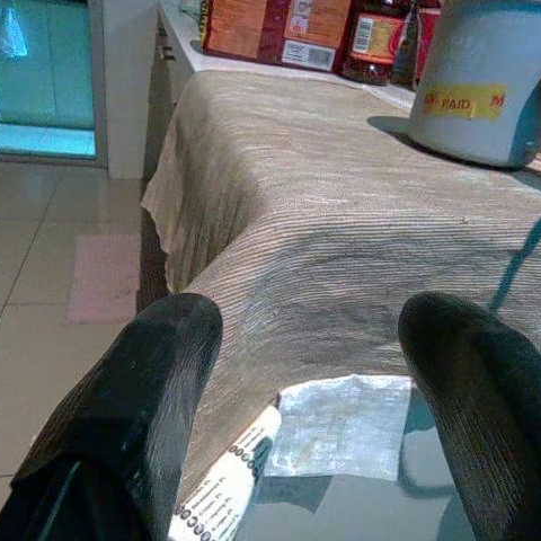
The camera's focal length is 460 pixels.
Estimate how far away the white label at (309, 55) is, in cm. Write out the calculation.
Real size: about 6.8 cm
Opposite edges: (283, 50), (333, 60)
Apparent size = sqrt((333 - 283)^2 + (60 - 50)^2) = 51 px
Depth = focal length * real size / apparent size = 460 * 6.8 / 51 = 61.3 cm
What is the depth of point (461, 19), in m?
0.239
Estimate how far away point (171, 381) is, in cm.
6.7
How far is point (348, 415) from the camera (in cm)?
24.2
